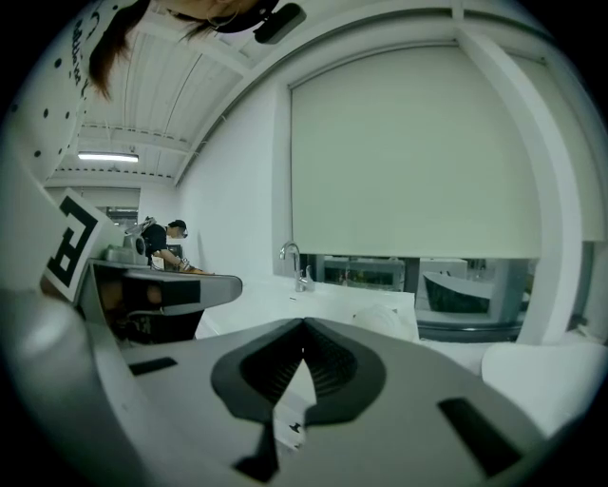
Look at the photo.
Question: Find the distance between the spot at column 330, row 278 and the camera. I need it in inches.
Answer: 60.0 in.

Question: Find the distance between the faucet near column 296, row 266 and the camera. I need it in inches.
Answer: 27.4 in.

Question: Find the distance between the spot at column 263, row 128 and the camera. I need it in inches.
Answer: 36.2 in.

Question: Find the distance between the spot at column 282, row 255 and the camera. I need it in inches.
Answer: 22.9 in.

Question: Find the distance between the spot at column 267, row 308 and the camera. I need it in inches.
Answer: 24.5 in.

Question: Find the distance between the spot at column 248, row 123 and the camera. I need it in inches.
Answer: 40.9 in.

